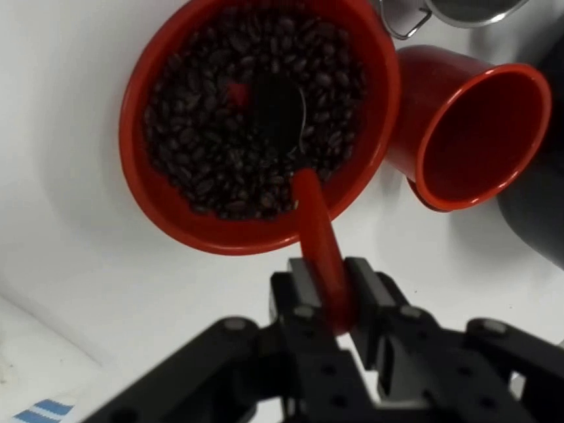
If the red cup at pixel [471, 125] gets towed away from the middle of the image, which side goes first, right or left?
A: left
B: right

B

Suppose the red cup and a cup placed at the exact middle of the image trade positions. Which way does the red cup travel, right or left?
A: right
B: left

B

